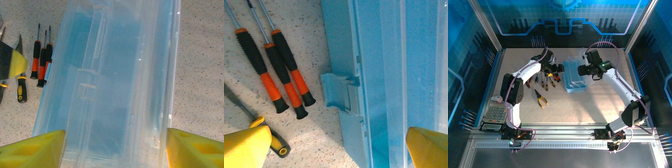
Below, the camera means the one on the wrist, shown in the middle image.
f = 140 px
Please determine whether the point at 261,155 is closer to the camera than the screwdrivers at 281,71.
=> Yes
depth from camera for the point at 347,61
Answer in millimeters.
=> 133 mm
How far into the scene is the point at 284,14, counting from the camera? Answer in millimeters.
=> 153 mm
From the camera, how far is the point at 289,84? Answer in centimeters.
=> 15.8 cm
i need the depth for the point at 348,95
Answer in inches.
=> 5.4 in
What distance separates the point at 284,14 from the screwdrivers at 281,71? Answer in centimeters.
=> 6.5 cm
